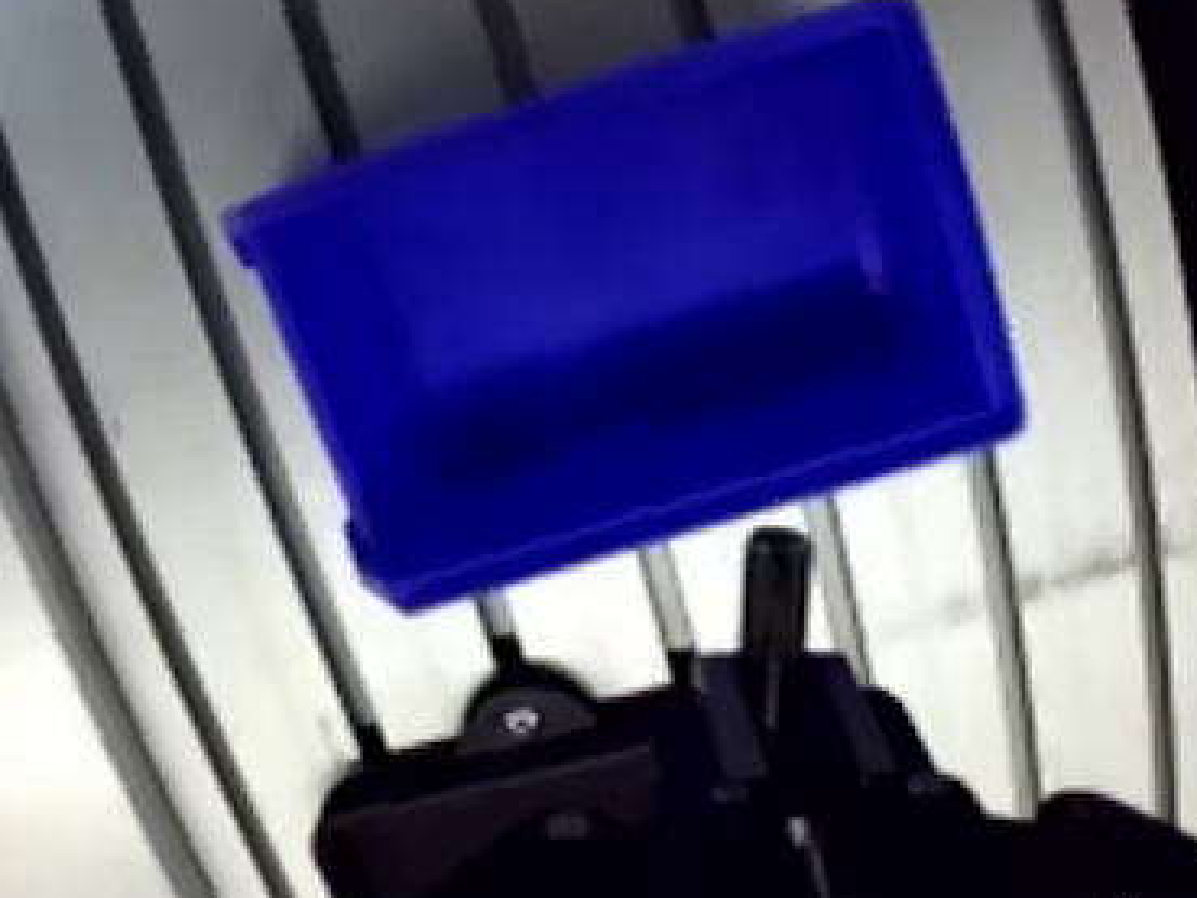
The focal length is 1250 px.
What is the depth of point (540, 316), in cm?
33.4
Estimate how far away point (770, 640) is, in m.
0.181
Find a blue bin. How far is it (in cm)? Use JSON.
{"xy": [637, 299], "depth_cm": 33.2}
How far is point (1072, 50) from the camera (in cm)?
30.7
